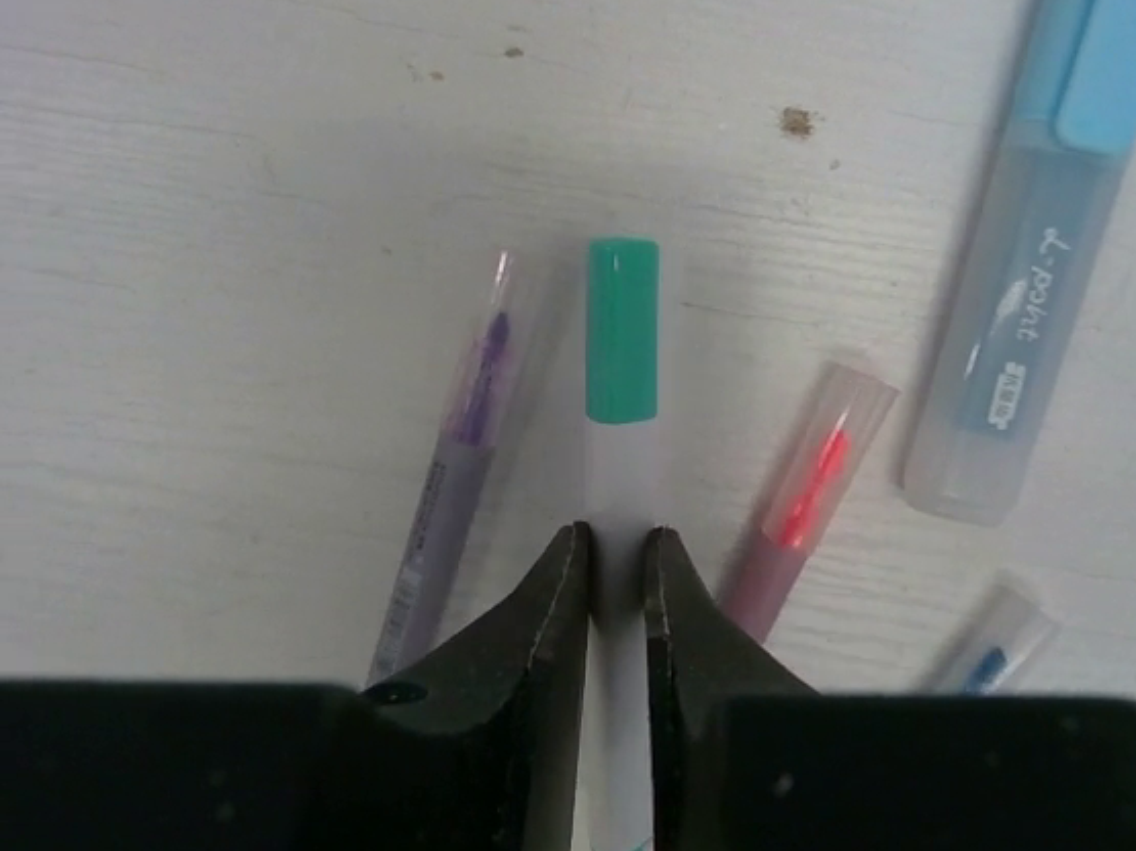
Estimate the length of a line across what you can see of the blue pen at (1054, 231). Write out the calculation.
Physical span ≈ 2.3 cm
Edges: (984, 209), (1099, 246)
Apparent span = sqrt((1099 - 984)^2 + (246 - 209)^2) = 121 px
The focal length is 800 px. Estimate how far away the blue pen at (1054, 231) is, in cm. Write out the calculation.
Depth = focal length * physical span / apparent span = 800 * 2.3 / 121 = 15.2 cm
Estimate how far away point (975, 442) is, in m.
0.164
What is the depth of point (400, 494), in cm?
17.0
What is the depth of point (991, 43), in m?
0.153
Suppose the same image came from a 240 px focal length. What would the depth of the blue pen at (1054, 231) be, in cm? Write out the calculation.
Depth = focal length * physical span / apparent span = 240 * 2.3 / 121 = 4.6 cm
